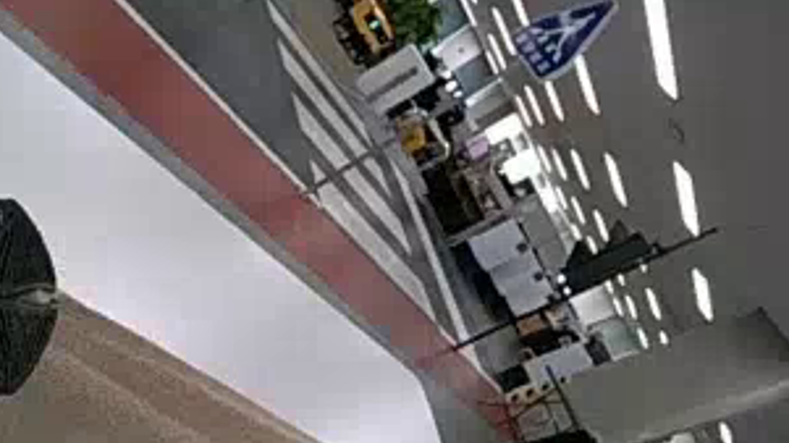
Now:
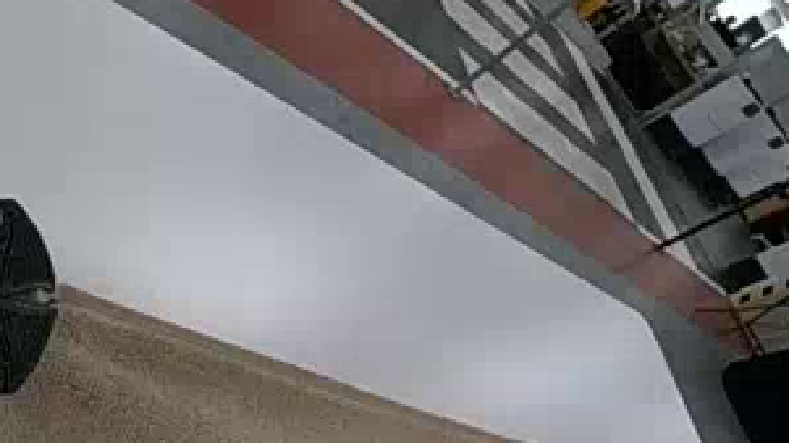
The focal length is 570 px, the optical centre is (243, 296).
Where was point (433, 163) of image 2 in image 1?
[280, 251]
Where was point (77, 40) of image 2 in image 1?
[44, 112]
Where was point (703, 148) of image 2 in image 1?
[490, 272]
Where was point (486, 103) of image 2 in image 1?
[327, 208]
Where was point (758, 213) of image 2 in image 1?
[527, 329]
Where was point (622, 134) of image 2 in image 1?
[432, 251]
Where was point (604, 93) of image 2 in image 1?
[421, 215]
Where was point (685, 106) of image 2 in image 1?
[478, 236]
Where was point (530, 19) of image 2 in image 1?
[368, 146]
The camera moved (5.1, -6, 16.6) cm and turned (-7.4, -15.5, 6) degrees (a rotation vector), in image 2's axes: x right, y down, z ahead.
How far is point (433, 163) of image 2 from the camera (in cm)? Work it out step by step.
Match in image 1: (280, 251)
Lens distortion: small
Corrected for the turn = (280, 251) rotated by (7.4, 15.5, -6) degrees = (434, 158)
Disparity in y = 158 - 163 = -5 px, too small to triangulate
Depth by eye ≈ 274.8 cm
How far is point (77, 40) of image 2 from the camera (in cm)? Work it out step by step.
Match in image 1: (44, 112)
Lens distortion: small
Corrected for the turn = (44, 112) rotated by (7.4, 15.5, -6) degrees = (179, 55)
Disparity in x = 179 - 77 = 102 px
Pixels from centre = 179 - 243 = -64 px
Depth = (focal length * move right - pixels from centre * move ahead) / disparity = (570 * 5.1 - (-64) * 16.6) / 102 = (2907 - (-1062.4)) / 102 = 3969.4 / 102 = 38.9 cm
